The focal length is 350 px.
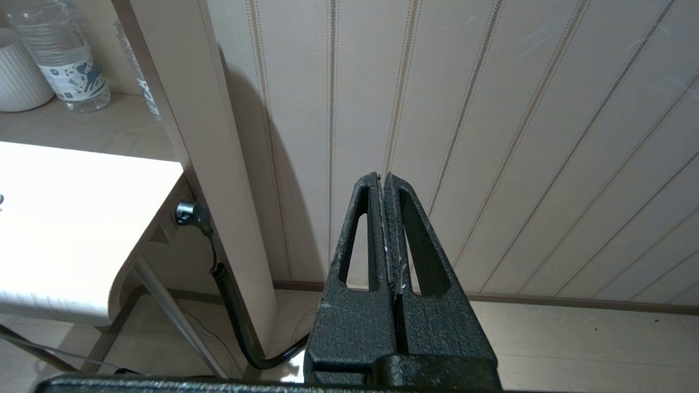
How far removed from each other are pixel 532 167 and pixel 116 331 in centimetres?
121.6

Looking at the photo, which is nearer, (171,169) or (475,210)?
(171,169)

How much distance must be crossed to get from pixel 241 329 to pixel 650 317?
4.124 feet

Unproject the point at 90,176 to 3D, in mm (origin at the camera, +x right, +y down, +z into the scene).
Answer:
(-337, -28, 457)

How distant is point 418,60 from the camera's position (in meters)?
0.53

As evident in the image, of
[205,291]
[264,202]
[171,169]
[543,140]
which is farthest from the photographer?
[205,291]

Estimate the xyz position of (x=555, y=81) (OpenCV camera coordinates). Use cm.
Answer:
(31.1, -17.6, 53.2)

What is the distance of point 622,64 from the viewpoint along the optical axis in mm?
504

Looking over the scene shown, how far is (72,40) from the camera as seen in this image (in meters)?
0.49

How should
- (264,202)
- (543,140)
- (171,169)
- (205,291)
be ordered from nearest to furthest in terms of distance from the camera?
1. (171,169)
2. (543,140)
3. (264,202)
4. (205,291)

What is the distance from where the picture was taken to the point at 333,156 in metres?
0.69

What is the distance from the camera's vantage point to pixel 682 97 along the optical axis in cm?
53.4

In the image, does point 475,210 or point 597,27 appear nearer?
point 597,27

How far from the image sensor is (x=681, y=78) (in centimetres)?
51.3

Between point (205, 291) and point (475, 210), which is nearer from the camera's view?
point (475, 210)

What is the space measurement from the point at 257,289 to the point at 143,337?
48.9 centimetres

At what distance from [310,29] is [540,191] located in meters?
0.53

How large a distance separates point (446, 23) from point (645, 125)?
382mm

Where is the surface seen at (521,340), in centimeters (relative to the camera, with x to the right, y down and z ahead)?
(52.8, 44.0, 107.8)

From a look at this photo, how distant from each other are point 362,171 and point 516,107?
0.974 ft

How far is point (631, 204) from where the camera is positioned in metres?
0.71

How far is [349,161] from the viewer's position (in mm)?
694

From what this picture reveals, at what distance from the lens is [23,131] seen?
0.52 meters
